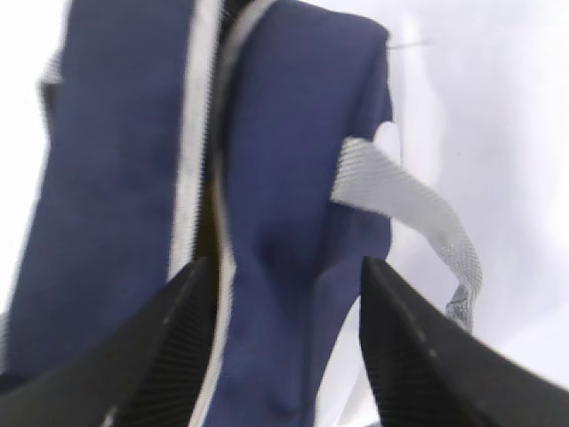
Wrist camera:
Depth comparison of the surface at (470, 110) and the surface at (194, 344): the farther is the surface at (470, 110).
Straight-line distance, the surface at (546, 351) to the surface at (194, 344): 31.5cm.
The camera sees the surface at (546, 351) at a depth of 32.1cm.
